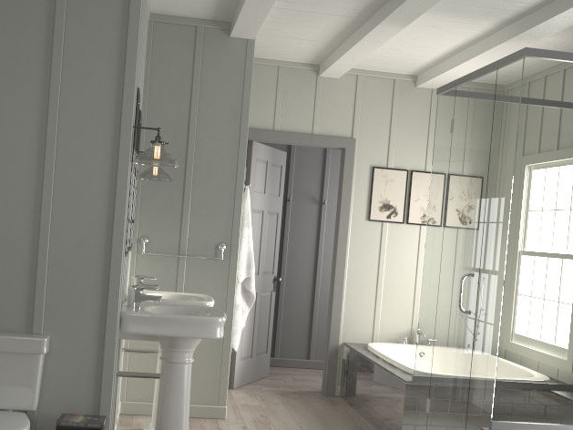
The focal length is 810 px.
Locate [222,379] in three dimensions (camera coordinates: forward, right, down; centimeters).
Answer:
(564, -45, 117)

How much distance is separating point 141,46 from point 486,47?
2.48 metres

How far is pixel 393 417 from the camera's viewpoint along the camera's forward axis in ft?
17.7

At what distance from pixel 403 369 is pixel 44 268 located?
9.30 feet

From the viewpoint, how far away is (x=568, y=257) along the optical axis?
4.10 meters

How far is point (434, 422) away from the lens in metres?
4.78

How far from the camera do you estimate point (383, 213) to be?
6.90m

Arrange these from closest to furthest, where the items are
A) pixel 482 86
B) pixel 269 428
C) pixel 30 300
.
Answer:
1. pixel 30 300
2. pixel 482 86
3. pixel 269 428

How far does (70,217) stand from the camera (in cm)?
377

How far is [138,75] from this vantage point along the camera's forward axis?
423cm

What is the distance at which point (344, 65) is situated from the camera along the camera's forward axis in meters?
6.31

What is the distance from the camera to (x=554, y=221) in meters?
4.09

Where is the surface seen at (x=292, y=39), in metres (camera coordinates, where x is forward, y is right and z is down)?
(6.03, 0.05, -1.29)

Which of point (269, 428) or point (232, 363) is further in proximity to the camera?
point (232, 363)

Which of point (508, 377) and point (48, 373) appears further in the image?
point (508, 377)

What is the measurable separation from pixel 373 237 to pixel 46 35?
3.78 meters

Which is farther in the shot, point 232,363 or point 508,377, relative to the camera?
point 232,363

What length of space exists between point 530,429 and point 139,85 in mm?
2756

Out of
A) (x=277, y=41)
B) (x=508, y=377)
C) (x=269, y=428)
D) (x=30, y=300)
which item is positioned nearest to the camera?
(x=30, y=300)

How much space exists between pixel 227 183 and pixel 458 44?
75.3 inches

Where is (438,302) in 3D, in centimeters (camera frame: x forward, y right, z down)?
(489, 92, 53)

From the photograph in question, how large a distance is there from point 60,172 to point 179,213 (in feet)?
6.17

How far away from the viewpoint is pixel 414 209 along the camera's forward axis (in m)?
6.95
